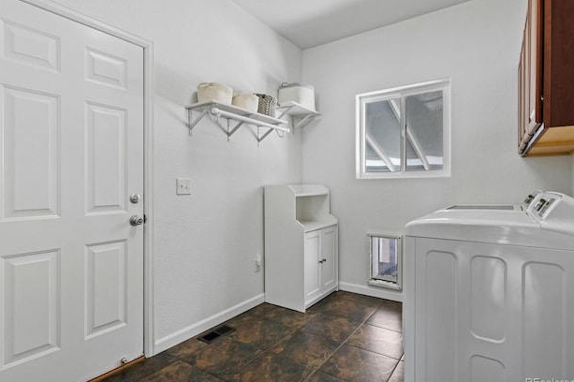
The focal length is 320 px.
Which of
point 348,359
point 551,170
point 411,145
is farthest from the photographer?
point 411,145

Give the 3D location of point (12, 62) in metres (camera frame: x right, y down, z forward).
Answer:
(-1.26, -0.59, 1.46)

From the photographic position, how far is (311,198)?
135 inches

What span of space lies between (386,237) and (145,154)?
2.19 m

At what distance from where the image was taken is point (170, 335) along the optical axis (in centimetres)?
213

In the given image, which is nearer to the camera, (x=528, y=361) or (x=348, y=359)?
(x=528, y=361)

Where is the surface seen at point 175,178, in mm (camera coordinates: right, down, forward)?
(-759, -86, 2173)

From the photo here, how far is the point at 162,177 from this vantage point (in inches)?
82.1

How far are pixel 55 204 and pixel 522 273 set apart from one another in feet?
7.11

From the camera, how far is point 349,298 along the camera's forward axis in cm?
306

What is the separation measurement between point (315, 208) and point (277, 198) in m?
0.64

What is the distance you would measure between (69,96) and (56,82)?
8 centimetres

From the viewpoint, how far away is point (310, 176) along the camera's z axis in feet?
11.5

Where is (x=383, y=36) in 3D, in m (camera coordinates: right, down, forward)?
(0.92, -1.46, 3.03)

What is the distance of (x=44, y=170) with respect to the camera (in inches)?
62.0

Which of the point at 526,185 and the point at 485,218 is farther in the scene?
the point at 526,185

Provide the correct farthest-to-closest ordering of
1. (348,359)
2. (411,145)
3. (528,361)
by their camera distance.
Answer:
(411,145)
(348,359)
(528,361)

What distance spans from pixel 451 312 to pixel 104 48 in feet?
7.41

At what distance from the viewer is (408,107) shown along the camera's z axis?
3.03 metres

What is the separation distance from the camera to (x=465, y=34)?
8.66 ft

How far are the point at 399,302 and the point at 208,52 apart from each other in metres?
2.69

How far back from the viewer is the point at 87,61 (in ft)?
5.70

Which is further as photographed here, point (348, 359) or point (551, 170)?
point (551, 170)
